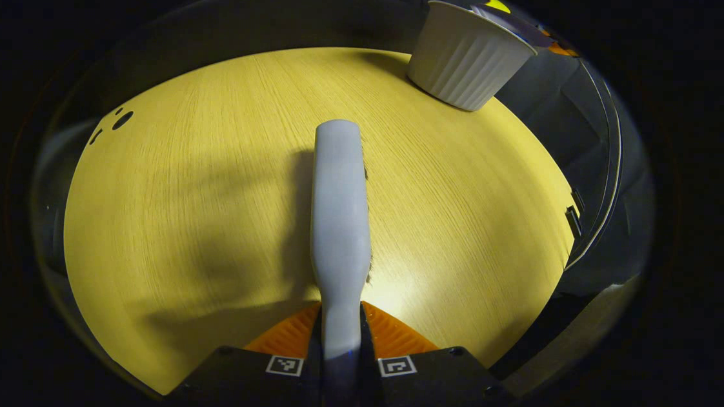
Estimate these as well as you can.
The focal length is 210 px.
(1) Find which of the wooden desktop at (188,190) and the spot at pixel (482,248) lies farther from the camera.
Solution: The spot at pixel (482,248).
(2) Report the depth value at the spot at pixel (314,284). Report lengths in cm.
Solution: 14.1 centimetres.
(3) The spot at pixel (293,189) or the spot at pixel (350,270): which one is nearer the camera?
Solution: The spot at pixel (350,270).
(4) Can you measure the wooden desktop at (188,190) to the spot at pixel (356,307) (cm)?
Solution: 18.1 centimetres.
